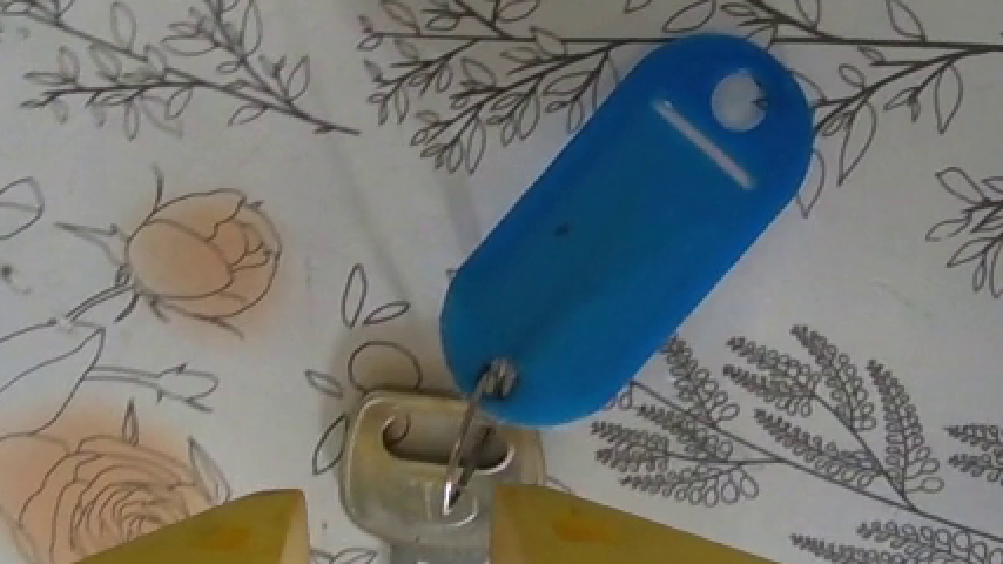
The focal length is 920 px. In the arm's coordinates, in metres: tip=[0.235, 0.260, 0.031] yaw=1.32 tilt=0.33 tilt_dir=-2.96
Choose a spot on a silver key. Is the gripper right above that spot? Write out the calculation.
Silver key: at (400, 438)
Where the gripper would land: (420, 456)
Gap right in the image ≈ -0.002 m
Gap up in the image ≈ 0.001 m
Image right, in the arm's axes = (cos(yaw), sin(yaw)) = (cos(1.32), sin(1.32)) = (0.248, 0.969)
Image up, in the arm's axes = (-sin(yaw), cos(yaw)) = (-0.969, 0.248)
Move = gap right × image right + gap up × image up = -0.002 × (0.248, 0.969) + 0.001 × (-0.969, 0.248) = (-0.001, -0.002) m
Target = tip + move = (0.235, 0.260) + (-0.001, -0.002) = (0.234, 0.258) m
Distance to move = √((-0.001)² + (-0.002)²) = 0.002 m
Lined up (within 0.02 m)? 0.002 < 0.02, so yes
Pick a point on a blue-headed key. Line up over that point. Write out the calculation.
Blue-headed key: at (651, 203)
Where the gripper would land: (420, 456)
Gap right in the image ≈ 0.026 m
Gap up in the image ≈ 0.032 m
Image right, in the arm's axes = (cos(yaw), sin(yaw)) = (cos(1.32), sin(1.32)) = (0.248, 0.969)
Image up, in the arm's axes = (-sin(yaw), cos(yaw)) = (-0.969, 0.248)
Move = gap right × image right + gap up × image up = 0.026 × (0.248, 0.969) + 0.032 × (-0.969, 0.248) = (-0.025, 0.033) m
Target = tip + move = (0.235, 0.260) + (-0.025, 0.033) = (0.210, 0.293) m
Distance to move = √((-0.025)² + 0.033²) = 0.041 m
Lined up before moving (within 0.02 m)? 0.041 ≥ 0.02, so no
